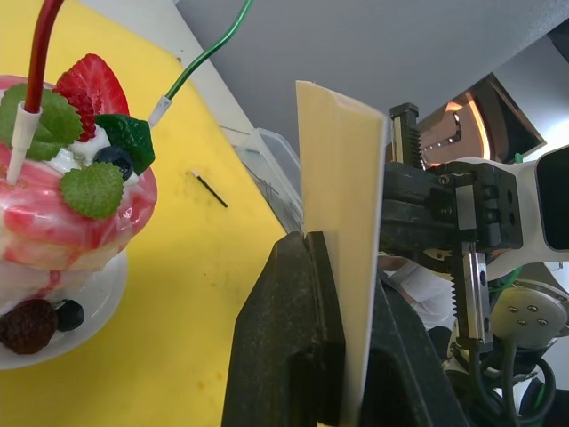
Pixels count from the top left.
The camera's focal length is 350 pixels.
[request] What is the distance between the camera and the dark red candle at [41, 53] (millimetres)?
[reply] 88
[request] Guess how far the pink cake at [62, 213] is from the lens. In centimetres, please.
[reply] 11.8
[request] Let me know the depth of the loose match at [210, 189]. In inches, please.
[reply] 14.1
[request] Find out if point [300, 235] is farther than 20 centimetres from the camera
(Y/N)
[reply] N.
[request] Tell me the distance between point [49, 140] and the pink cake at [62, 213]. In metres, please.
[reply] 0.025
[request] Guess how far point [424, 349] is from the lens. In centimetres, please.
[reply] 6.1
